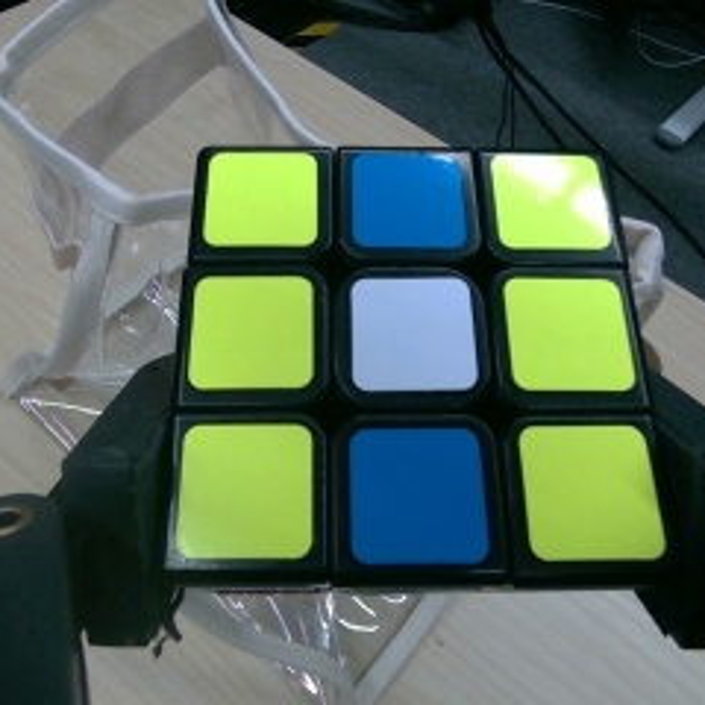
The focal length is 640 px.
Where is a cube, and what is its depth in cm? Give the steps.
Pixel: (415, 353)
Edges: (177, 368), (644, 368)
Apparent size = 644 - 177 = 467 px
Physical size ≈ 5.9 cm
Depth = focal length * physical size / apparent size = 640 * 5.9 / 467 = 8.1 cm
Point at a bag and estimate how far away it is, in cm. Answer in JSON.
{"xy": [118, 221], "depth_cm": 19.8}
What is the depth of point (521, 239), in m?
0.09
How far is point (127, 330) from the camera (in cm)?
37.6
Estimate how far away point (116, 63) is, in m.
0.50
